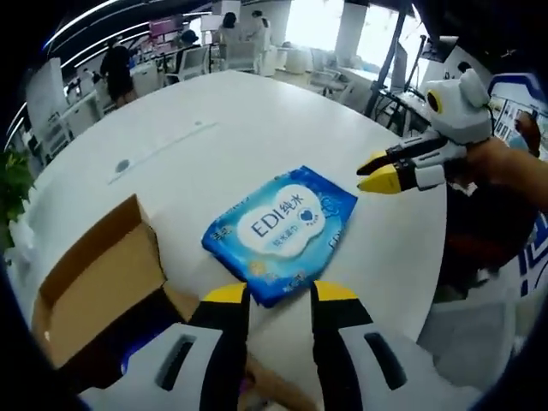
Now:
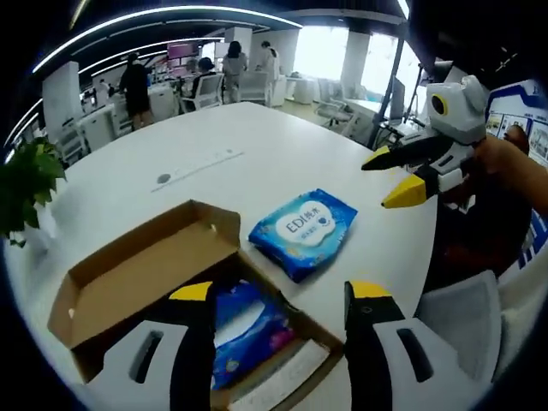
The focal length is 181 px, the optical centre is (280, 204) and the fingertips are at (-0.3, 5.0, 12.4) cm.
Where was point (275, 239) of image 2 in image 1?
[235, 248]
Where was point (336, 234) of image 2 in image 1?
[327, 235]
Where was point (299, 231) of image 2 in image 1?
[270, 235]
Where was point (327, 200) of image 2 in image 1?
[315, 183]
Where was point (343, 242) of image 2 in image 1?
[336, 248]
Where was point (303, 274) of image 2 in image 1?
[275, 300]
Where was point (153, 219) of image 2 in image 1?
[92, 228]
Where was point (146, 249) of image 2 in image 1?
[93, 263]
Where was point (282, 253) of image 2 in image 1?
[244, 270]
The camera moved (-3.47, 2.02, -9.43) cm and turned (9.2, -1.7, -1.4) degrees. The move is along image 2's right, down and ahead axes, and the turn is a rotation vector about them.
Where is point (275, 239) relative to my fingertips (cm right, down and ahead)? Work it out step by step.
Match in image 1: (235, 248)
Lens distortion: small
With the camera's turn undone = (235, 248) rotated by (-9.2, 1.7, 1.4) degrees = (237, 279)
Disparity in y = 279 − 239 = 40 px
Pixels from centre = 279 − 204 = 75 px
Depth = (focal length × move down − pixels from centre × move ahead) / disparity = (181 × 2.02 − 75 × (-9.43)) / 40 = (365.62 − (-707.25)) / 40 = 1072.87 / 40 = 26.8 cm
Right of the camera = (x − centre x) × depth / focal length = (275 − 280) × 26.8 / 181 = -0.7 cm
Down from the camera = (y − centre y) × depth / focal length = (239 − 204) × 26.8 / 181 = 5.2 cm
From the fingertips = (right, down, depth) − fingertips = (-0.7, 5.2, 26.8) − (-0.3, 5.0, 12.4) = (-0.4, 0.2, 14.4) cm
Between the fingers? no
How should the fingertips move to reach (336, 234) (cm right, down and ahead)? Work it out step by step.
Match in image 1: (327, 235)
Lens distortion: small
With the camera's turn undone = (327, 235) rotated by (-9.2, 1.7, 1.4) degrees = (334, 268)
Disparity in y = 268 − 234 = 34 px
Pixels from centre = 268 − 204 = 64 px
Depth = (focal length × move down − pixels from centre × move ahead) / disparity = (181 × 2.02 − 64 × (-9.43)) / 34 = (365.62 − (-603.52)) / 34 = 969.14 / 34 = 28.5 cm
Right of the camera ≈ 9.2 cm
Down from the camera ≈ 4.9 cm
From the fingertips = (right, down, depth) − fingertips = (9.2, 4.9, 28.5) − (-0.3, 5.0, 12.4) = (9.5, -0.1, 16.1) cm
Between the fingers? no
